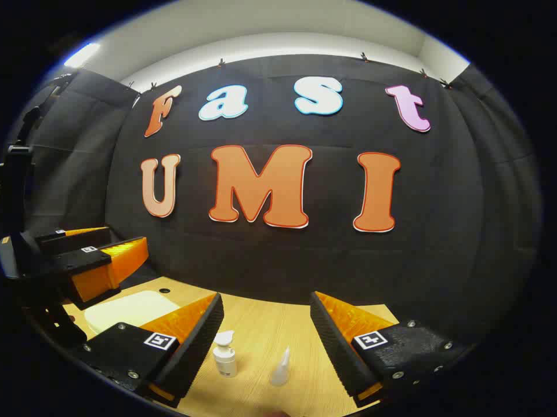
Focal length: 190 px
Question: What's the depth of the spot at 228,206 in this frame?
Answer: 65 cm

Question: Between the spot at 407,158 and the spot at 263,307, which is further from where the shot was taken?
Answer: the spot at 263,307

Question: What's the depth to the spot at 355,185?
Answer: 57 cm

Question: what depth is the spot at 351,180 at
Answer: 57 cm

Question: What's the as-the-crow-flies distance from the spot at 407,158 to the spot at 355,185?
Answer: 25 cm

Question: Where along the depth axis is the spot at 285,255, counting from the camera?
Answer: 64 cm

